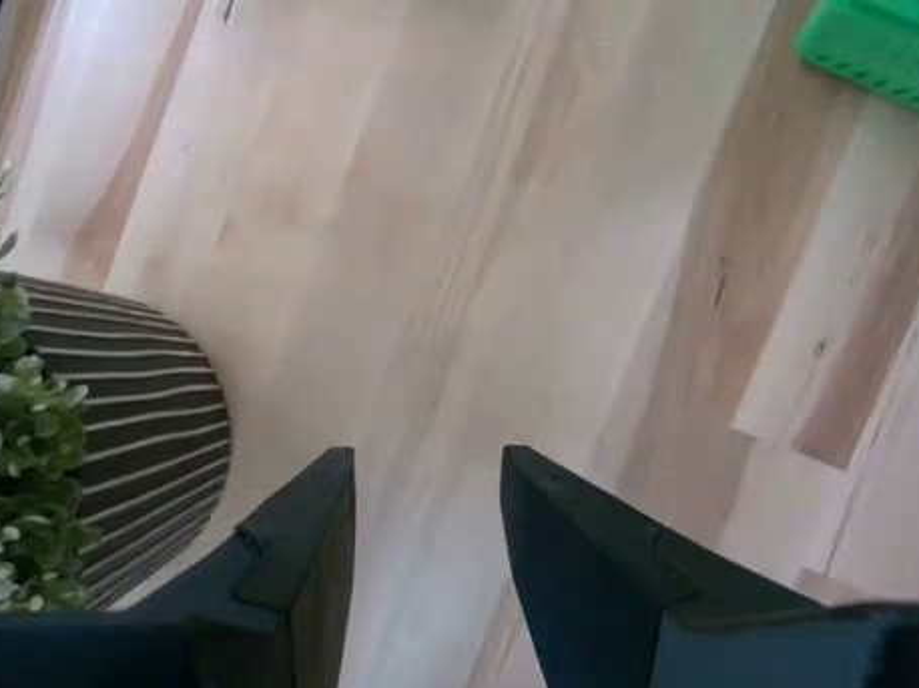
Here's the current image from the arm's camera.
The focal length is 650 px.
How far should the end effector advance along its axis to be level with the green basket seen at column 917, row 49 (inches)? I'd say 4.9 inches.
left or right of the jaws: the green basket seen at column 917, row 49 My answer: right.
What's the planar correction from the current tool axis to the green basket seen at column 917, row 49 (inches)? It's 6.2 inches right and 3.1 inches up.
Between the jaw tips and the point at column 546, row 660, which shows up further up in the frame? The jaw tips are further up in the frame.
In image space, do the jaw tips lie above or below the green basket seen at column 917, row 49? In the camera image, the jaw tips are below the green basket seen at column 917, row 49.
